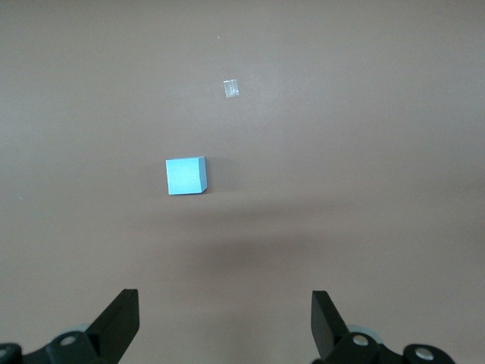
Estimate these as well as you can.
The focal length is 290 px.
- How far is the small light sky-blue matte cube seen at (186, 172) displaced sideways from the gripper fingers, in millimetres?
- 91 mm to the left
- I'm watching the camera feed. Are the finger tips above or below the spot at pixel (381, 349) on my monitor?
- above
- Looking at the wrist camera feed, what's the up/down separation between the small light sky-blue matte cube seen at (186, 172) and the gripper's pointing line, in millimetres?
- 54 mm up
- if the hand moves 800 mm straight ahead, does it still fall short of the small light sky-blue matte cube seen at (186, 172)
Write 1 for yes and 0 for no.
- 0
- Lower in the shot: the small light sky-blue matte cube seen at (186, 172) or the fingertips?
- the fingertips
